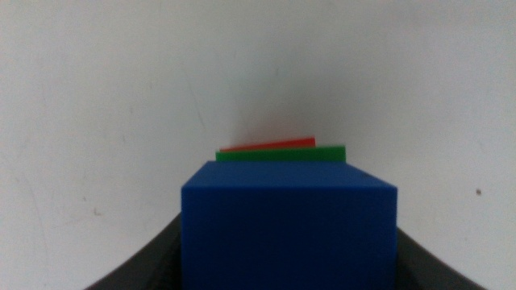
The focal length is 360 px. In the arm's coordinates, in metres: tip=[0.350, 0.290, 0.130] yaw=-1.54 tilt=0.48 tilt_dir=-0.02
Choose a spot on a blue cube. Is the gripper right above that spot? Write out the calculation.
Blue cube: at (288, 225)
Where the gripper would land: (275, 245)
Error right in the picture ~ 0.002 m
Error up in the picture ~ 0.007 m
Picture right, in the arm's axes = (cos(yaw), sin(yaw)) = (cos(-1.54), sin(-1.54)) = (0.031, -1.000)
Picture up, in the arm's axes = (-sin(yaw), cos(yaw)) = (1.000, 0.031)
Move = error right * picture right + error up * picture up = 0.002 * (0.031, -1.000) + 0.007 * (1.000, 0.031) = (0.007, -0.002) m
Goal = tip + move = (0.350, 0.290) + (0.007, -0.002) = (0.357, 0.288) m
Length of the move = sqrt(0.007**2 + (-0.002)**2) = 0.007 m
Lined up (within 0.02 m)? 0.007 < 0.02, so yes
